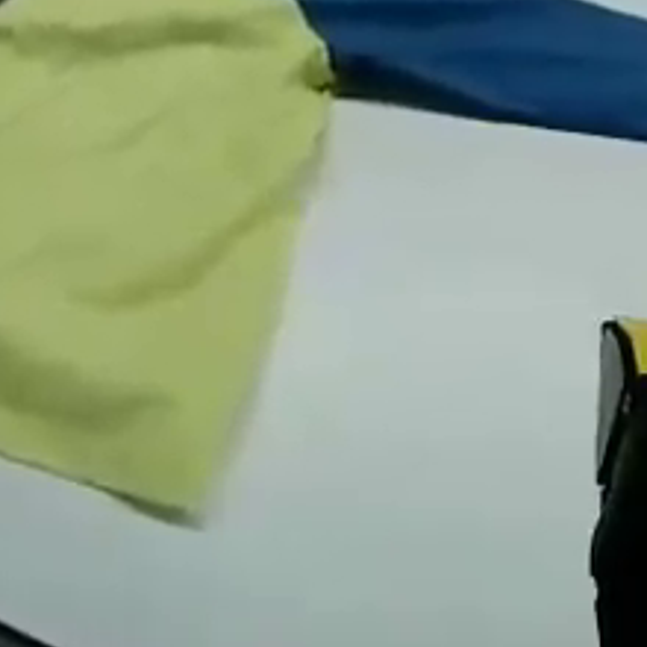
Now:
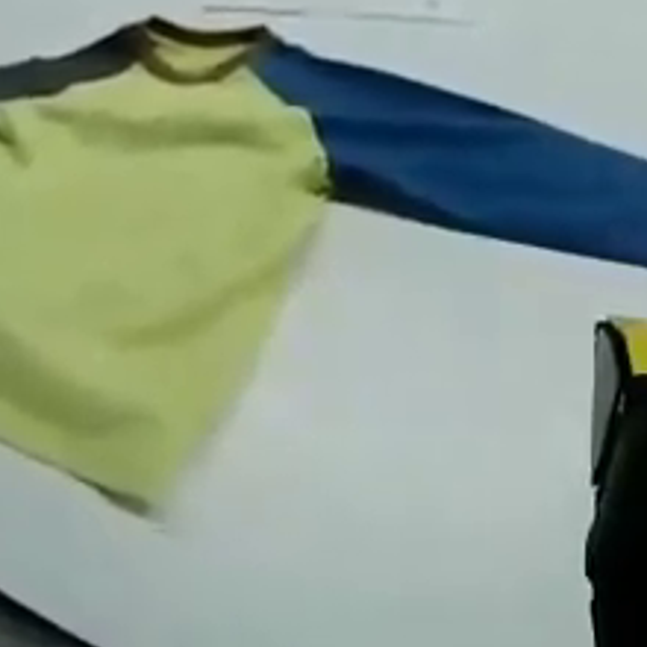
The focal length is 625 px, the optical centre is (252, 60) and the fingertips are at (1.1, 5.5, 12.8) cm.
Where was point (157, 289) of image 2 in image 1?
[140, 231]
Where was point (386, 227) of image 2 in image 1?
[406, 123]
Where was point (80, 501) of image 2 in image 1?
[101, 513]
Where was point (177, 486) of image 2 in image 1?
[211, 484]
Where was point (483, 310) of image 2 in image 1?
[535, 214]
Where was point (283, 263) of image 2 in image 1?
[290, 182]
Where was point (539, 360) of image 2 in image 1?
[589, 270]
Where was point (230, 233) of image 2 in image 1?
[220, 151]
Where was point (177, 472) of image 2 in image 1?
[210, 468]
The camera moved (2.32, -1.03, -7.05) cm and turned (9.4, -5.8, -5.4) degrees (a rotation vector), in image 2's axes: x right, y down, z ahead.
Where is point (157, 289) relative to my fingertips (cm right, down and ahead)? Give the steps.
In image 1: (140, 231)
Lens distortion: too large to triangulate
Depth: about 35.4 cm
Right of the camera: about -5.7 cm
Down from the camera: about 13.8 cm
From the fingertips = (right, down, depth) - fingertips = (-5.7, 13.8, 35.4) - (1.1, 5.5, 12.8) = (-6.8, 8.3, 22.6) cm
Is that point where the fingertips would close? no
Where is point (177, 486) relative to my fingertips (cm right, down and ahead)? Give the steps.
In image 1: (211, 484)
Lens distortion: too large to triangulate
Depth: about 24.5 cm
Right of the camera: about -3.6 cm
Down from the camera: about 20.3 cm
From the fingertips = (right, down, depth) - fingertips = (-3.6, 20.3, 24.5) - (1.1, 5.5, 12.8) = (-4.7, 14.8, 11.7) cm
Is that point where the fingertips would close? no
